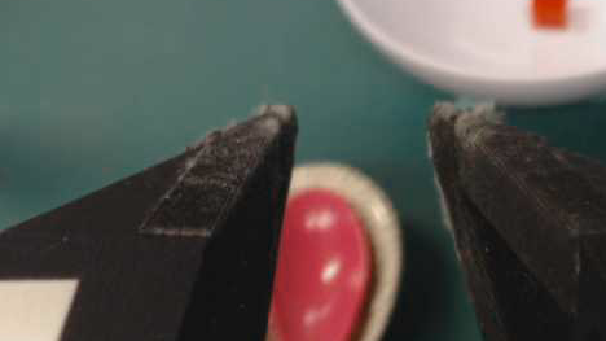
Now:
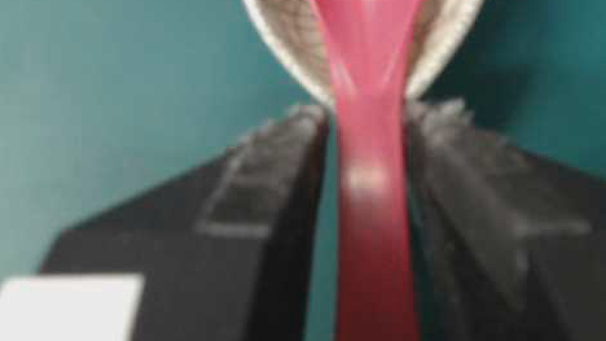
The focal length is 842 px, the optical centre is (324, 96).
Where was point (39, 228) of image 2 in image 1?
out of view
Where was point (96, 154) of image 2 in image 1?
out of view
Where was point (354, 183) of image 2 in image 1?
out of view
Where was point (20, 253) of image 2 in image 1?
out of view
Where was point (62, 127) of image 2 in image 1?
out of view
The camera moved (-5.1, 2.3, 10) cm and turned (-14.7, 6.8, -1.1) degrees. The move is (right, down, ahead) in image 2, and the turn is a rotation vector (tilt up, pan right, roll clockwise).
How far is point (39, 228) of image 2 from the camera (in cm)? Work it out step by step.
Same point in image 1: out of view, so can't triangulate
Depth: about 19.4 cm
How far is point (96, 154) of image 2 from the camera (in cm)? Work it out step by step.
Same point in image 1: out of view, so can't triangulate
Depth: about 20.1 cm
